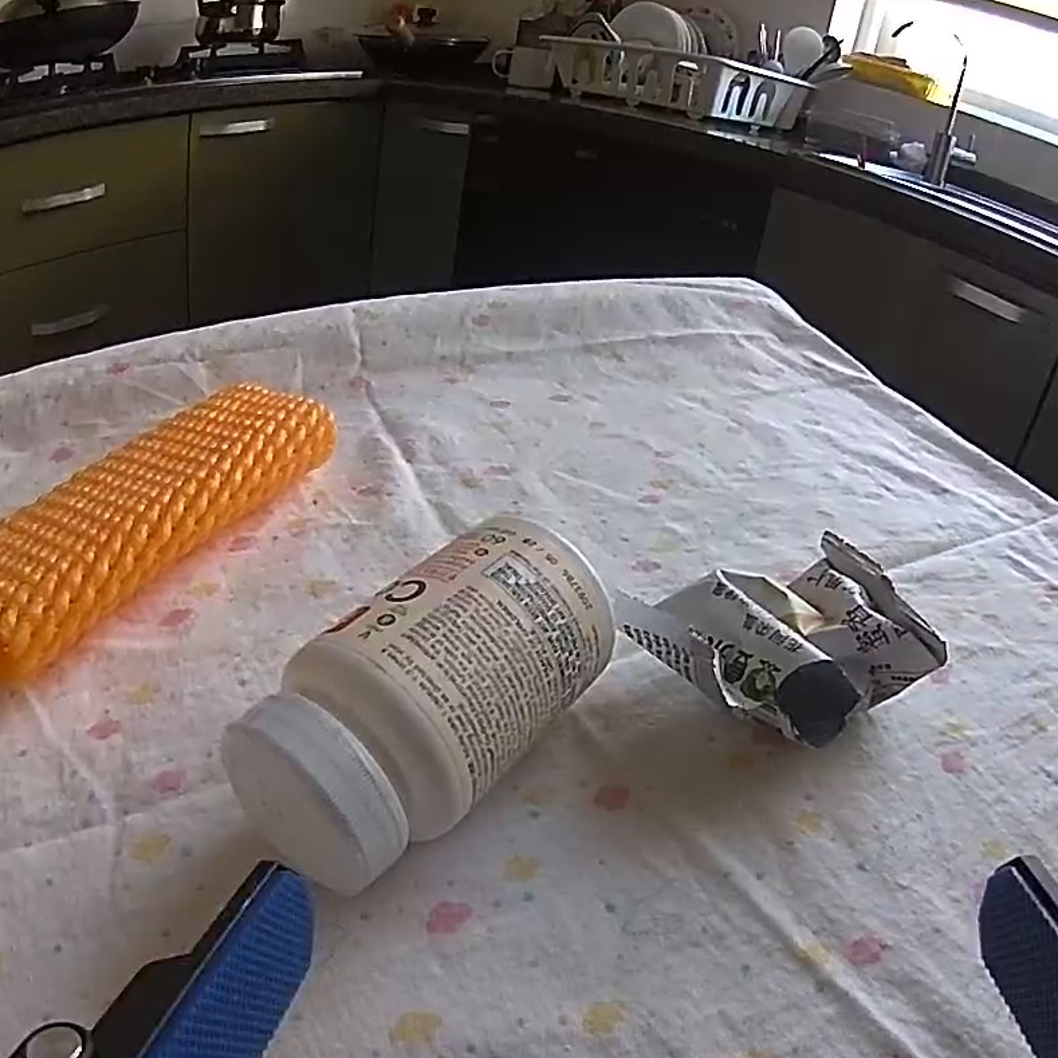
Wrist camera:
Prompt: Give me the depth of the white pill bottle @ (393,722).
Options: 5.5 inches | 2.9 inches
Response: 5.5 inches

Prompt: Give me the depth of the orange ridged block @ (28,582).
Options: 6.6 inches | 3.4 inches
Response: 6.6 inches

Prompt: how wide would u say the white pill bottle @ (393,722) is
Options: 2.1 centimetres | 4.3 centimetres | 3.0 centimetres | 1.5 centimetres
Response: 4.3 centimetres

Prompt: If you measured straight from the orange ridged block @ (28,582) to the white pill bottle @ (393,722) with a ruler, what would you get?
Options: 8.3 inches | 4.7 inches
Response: 4.7 inches

